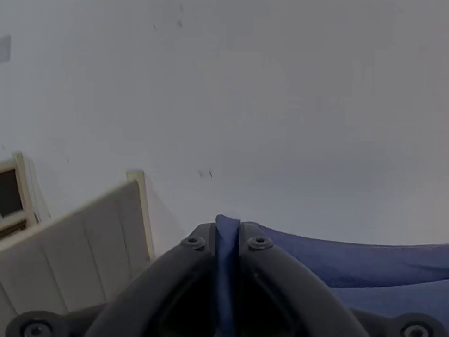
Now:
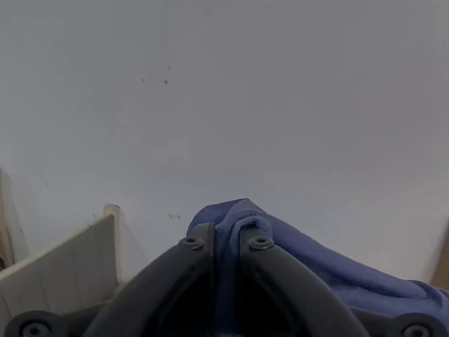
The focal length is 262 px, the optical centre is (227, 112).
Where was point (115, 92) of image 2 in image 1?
[127, 46]
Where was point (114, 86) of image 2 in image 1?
[125, 40]
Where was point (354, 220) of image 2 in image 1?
[416, 159]
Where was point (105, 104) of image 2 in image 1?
[118, 61]
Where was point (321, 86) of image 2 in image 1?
[354, 2]
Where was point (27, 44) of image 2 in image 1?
[35, 22]
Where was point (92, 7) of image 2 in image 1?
out of view
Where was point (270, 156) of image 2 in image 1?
[308, 88]
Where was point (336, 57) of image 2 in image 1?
out of view
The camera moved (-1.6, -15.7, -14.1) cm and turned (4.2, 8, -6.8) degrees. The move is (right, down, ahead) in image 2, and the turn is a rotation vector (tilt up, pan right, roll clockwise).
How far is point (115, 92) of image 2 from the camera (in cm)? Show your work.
In image 1: (127, 46)
Lens distortion: too large to triangulate
Depth by eye ≈ 107.4 cm
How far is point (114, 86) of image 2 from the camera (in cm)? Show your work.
In image 1: (125, 40)
Lens distortion: too large to triangulate
Depth by eye ≈ 107.5 cm
